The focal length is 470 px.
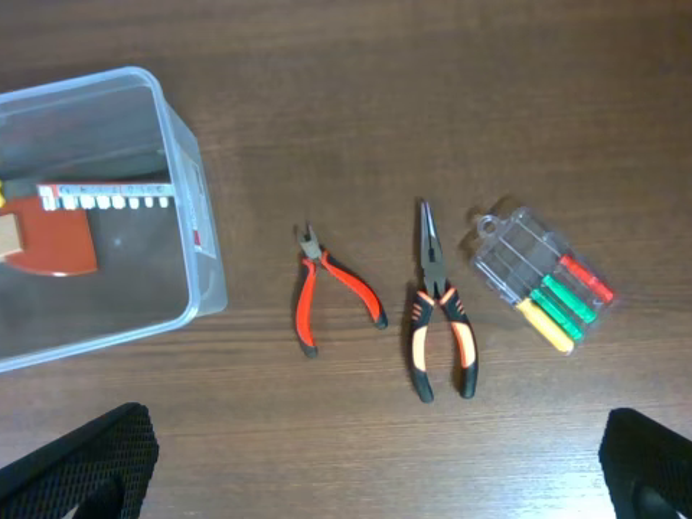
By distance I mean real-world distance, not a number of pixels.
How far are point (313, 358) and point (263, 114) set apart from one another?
224 millimetres

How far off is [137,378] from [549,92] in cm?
44.6

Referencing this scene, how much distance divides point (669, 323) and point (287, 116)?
0.39m

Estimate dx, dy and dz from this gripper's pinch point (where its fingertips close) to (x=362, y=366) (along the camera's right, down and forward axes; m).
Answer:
(0.009, 0.057, 0.307)

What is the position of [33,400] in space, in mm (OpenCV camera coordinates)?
(-268, 121, 420)

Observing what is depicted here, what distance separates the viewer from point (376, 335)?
0.40 m

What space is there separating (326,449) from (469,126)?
0.31 meters

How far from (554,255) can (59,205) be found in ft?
1.41

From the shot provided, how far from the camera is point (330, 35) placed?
1.428ft

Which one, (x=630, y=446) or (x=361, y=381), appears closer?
(x=630, y=446)

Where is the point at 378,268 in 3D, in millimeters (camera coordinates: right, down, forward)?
(29, 8, 409)

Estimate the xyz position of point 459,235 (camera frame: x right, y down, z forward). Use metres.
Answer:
(0.100, -0.021, 0.407)

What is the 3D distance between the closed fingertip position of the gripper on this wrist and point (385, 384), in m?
0.31

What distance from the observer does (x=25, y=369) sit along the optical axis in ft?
1.39

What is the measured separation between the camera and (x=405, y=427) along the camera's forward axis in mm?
393

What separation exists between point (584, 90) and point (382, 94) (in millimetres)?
185

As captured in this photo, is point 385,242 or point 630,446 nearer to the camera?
point 630,446

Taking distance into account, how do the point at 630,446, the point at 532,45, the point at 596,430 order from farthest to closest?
the point at 532,45
the point at 596,430
the point at 630,446

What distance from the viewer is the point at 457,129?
1.368 feet

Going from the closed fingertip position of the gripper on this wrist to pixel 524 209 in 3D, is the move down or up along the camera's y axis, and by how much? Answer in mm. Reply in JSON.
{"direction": "up", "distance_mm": 78}

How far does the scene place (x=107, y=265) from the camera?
16.81 inches

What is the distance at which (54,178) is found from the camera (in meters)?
0.43

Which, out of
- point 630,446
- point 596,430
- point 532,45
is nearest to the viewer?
point 630,446

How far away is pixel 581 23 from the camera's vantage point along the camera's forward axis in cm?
41.9

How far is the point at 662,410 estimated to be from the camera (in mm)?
378

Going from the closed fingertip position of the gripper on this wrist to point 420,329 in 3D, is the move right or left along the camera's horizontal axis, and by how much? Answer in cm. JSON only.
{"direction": "right", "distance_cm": 5.6}

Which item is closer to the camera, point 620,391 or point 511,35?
point 620,391
